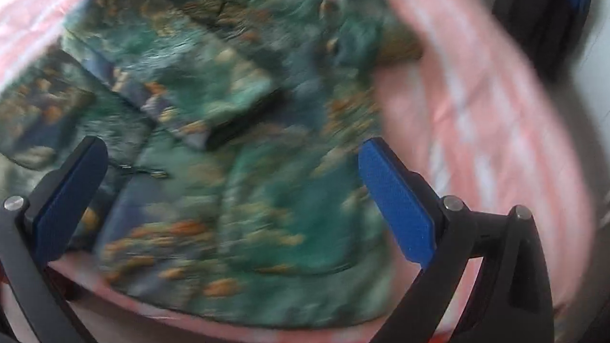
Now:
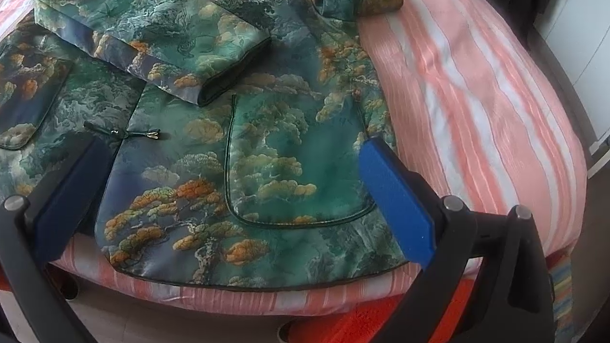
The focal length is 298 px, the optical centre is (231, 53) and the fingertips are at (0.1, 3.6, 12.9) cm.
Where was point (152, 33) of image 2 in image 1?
[169, 76]
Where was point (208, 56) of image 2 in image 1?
[219, 103]
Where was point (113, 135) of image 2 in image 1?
[123, 169]
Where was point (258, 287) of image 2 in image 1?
[232, 320]
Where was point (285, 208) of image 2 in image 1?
[270, 255]
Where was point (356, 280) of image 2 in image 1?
[326, 329]
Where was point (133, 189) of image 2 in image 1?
[135, 220]
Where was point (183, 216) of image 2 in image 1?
[175, 250]
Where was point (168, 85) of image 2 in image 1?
[178, 129]
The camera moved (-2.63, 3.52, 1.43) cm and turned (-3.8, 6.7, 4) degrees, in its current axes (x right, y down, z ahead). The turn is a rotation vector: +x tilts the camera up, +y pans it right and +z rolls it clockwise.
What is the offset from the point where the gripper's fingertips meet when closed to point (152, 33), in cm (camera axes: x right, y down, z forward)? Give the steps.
Same point in image 1: (169, 76)
Lens distortion: small
Corrected for the turn = (169, 76) rotated by (3.8, -6.7, -4) degrees = (133, 62)
Disparity in y = 62 - 33 = 29 px
Pixels from centre = 62 - 53 = 9 px
Depth = (focal length * move down - pixels from centre * move ahead) / disparity = (298 * 3.52 - 9 * 1.43) / 29 = (1048.96 - 12.87) / 29 = 1036.09 / 29 = 35.7 cm
Right of the camera ~ -9.6 cm
Down from the camera ~ -2.5 cm
Offset = (right, down, depth) - fingertips = (-9.6, -2.5, 35.7) - (0.1, 3.6, 12.9) = (-9.7, -6.1, 22.8) cm
Is that point where the fingertips would close? no
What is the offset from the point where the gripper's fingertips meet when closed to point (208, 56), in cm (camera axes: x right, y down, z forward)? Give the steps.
Same point in image 1: (219, 103)
Lens distortion: small
Corrected for the turn = (219, 103) rotated by (3.8, -6.7, -4) degrees = (187, 85)
Disparity in y = 85 - 56 = 29 px
Pixels from centre = 85 - 53 = 32 px
Depth = (focal length * move down - pixels from centre * move ahead) / disparity = (298 * 3.52 - 32 * 1.43) / 29 = (1048.96 - 45.76) / 29 = 1003.2 / 29 = 34.6 cm
Right of the camera = (x - centre x) * depth / focal length = (208 - 231) * 34.6 / 298 = -2.7 cm
Down from the camera = (y - centre y) * depth / focal length = (56 - 53) * 34.6 / 298 = 0.3 cm
Offset = (right, down, depth) - fingertips = (-2.7, 0.3, 34.6) - (0.1, 3.6, 12.9) = (-2.8, -3.3, 21.7) cm
Is that point where the fingertips would close? no
